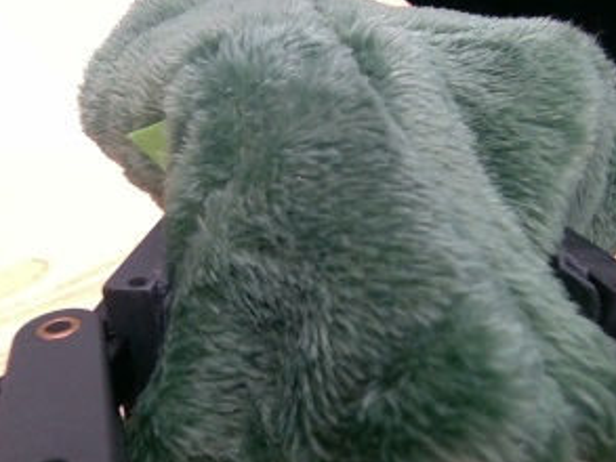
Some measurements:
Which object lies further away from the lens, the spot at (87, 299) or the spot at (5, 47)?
spot at (5, 47)
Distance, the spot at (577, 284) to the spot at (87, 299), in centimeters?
18.9
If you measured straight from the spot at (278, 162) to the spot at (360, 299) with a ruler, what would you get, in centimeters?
2.4
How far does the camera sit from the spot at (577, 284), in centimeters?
7.7
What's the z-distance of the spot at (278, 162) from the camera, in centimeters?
6.9
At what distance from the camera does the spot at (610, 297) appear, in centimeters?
7.3
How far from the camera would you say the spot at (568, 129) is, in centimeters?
7.8
